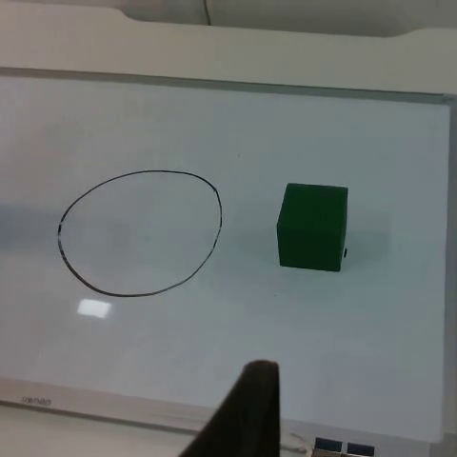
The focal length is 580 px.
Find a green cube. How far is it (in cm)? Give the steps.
Pixel: (312, 227)
Edge pixels: (309, 268), (314, 184)
Apparent size = sqrt((314 - 309)^2 + (268 - 184)^2) = 84 px
True size: about 6.6 cm
Distance = focal length * true size / apparent size = 580 * 6.6 / 84 = 45.6 cm
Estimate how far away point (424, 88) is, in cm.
62.1
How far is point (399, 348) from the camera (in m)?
0.415
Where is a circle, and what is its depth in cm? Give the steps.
Pixel: (140, 232)
Edge pixels: (58, 233), (218, 233)
Apparent size = 218 - 58 = 160 px
True size: about 14.1 cm
Distance = focal length * true size / apparent size = 580 * 14.1 / 160 = 51.1 cm
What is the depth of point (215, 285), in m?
0.461
